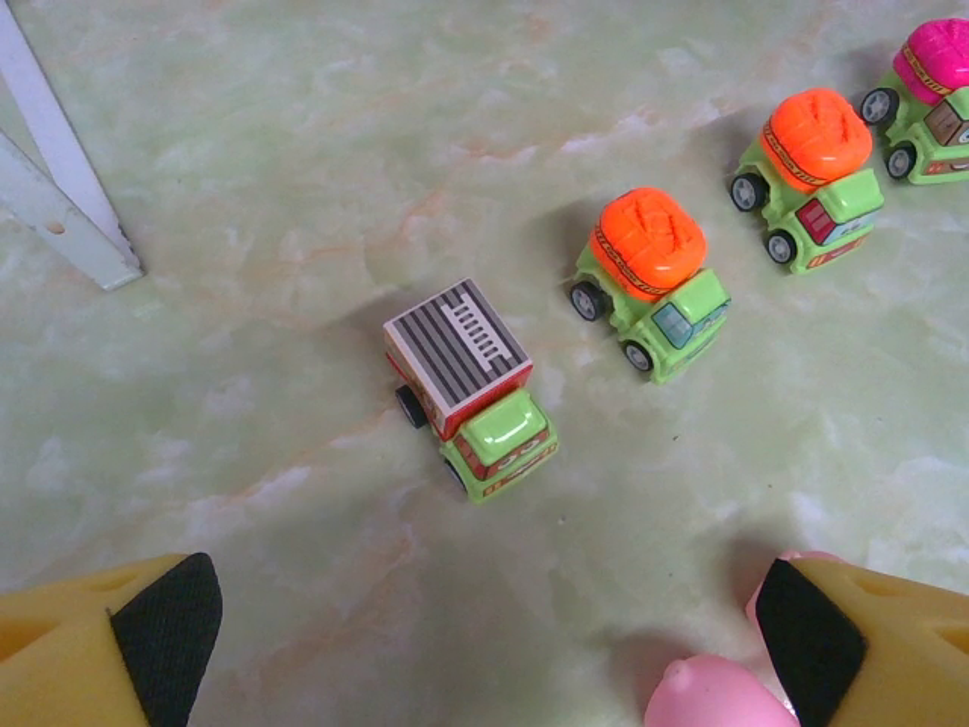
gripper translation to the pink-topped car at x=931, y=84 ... 15 cm right, 6 cm up and 16 cm forward
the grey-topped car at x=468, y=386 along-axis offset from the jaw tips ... 5 cm
